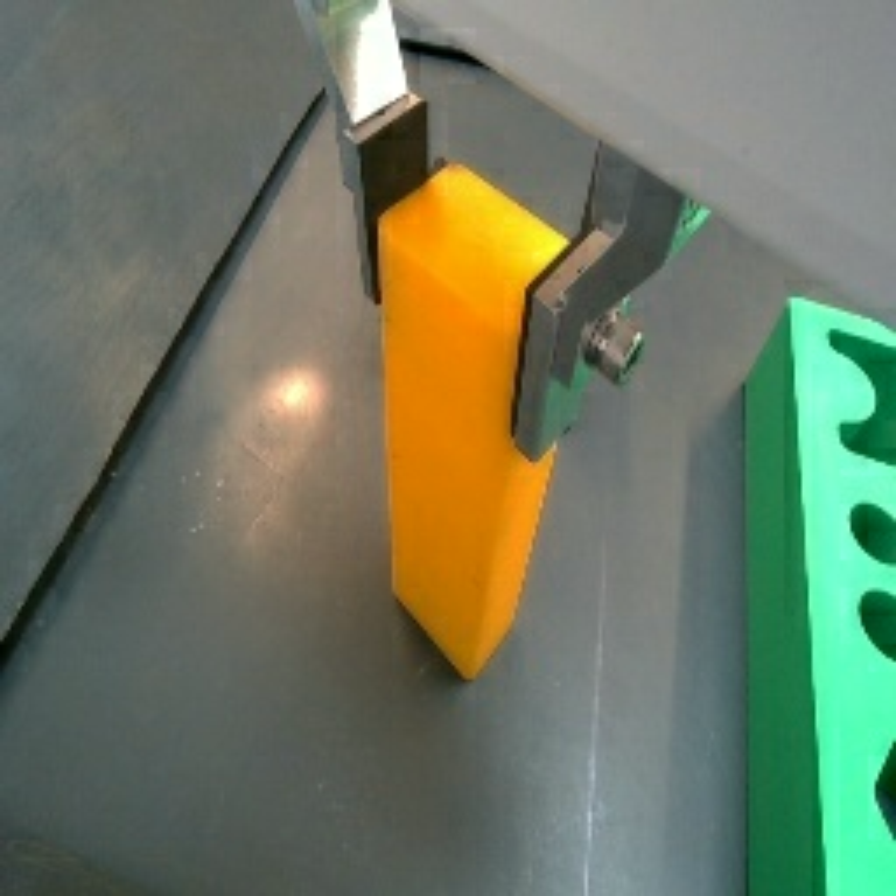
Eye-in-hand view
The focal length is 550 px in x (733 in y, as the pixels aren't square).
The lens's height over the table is 23.5 centimetres.
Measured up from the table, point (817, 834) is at 4.6 centimetres.
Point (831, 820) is 5.0 centimetres above the table.
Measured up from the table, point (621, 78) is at 20.1 centimetres.
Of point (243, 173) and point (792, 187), point (243, 173) is lower.
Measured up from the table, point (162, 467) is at 0.0 centimetres.
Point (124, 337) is 2.4 centimetres above the table.
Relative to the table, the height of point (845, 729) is 5.0 centimetres.
